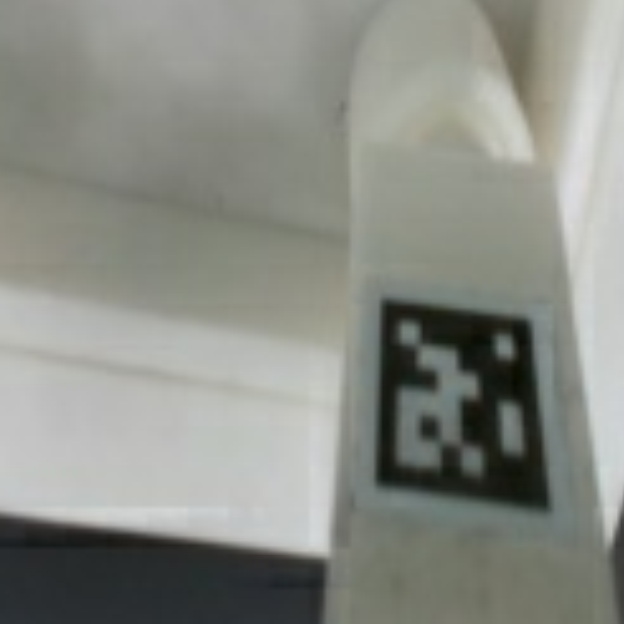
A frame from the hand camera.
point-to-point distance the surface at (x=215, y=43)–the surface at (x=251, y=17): 0.3 inches.
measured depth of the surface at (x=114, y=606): 9.3 inches.
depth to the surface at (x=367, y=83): 6.5 inches.
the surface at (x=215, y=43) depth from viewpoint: 6.8 inches.
